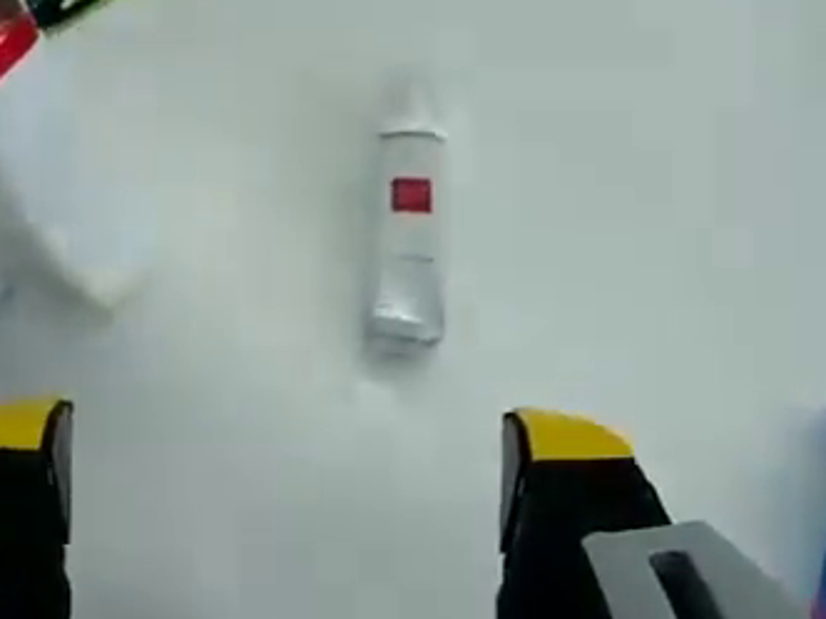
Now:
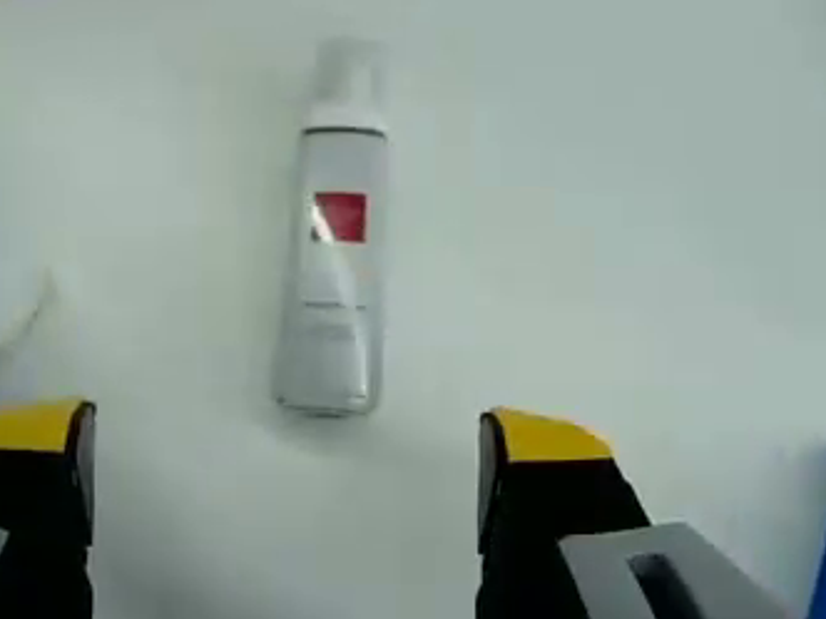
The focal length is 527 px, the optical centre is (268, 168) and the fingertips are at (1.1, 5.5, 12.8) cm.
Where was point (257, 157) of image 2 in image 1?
[335, 161]
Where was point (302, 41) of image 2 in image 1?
[368, 70]
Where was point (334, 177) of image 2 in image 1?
[403, 169]
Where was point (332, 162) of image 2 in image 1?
[401, 158]
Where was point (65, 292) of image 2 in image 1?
[169, 267]
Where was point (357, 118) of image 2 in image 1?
[419, 125]
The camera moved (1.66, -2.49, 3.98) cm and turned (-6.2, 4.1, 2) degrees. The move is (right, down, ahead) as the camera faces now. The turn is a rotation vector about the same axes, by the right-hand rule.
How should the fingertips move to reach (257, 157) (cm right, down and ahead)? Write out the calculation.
In image 1: (335, 161)
Lens distortion: small
With the camera's turn undone = (335, 161) rotated by (6.2, -4.1, -2) degrees = (296, 102)
Parallax in y = 102 − 157 = -55 px
Pixels from centre = 102 − 168 = -66 px
Depth = (focal length × move down − pixels from centre × move ahead) ÷ parallax = (527 × (-2.49) − (-66) × 3.98) ÷ (-55) = (-1312.23 − (-262.68)) ÷ (-55) = -1049.55 ÷ (-55) = 19.1 cm
Right of the camera = (x − centre x) × depth ÷ focal length = (257 − 268) × 19.1 ÷ 527 = -0.4 cm
Down from the camera = (y − centre y) × depth ÷ focal length = (157 − 168) × 19.1 ÷ 527 = -0.4 cm
From the fingertips = (right, down, depth) − fingertips = (-0.4, -0.4, 19.1) − (1.1, 5.5, 12.8) = (-1.5, -5.9, 6.3) cm
Between the fingers? no
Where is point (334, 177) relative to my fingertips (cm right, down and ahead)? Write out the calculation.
In image 1: (403, 169)
Lens distortion: small
With the camera's turn undone = (403, 169) rotated by (6.2, -4.1, -2) degrees = (363, 108)
Parallax in y = 108 − 177 = -69 px
Pixels from centre = 108 − 168 = -60 px
Depth = (focal length × move down − pixels from centre × move ahead) ÷ parallax = (527 × (-2.49) − (-60) × 3.98) ÷ (-69) = (-1312.23 − (-238.8)) ÷ (-69) = -1073.43 ÷ (-69) = 15.6 cm
Right of the camera = (x − centre x) × depth ÷ focal length = (334 − 268) × 15.6 ÷ 527 = 2.0 cm
Down from the camera = (y − centre y) × depth ÷ focal length = (177 − 168) × 15.6 ÷ 527 = 0.3 cm
From the fingertips = (right, down, depth) − fingertips = (2.0, 0.3, 15.6) − (1.1, 5.5, 12.8) = (0.9, -5.2, 2.8) cm
Between the fingers? no
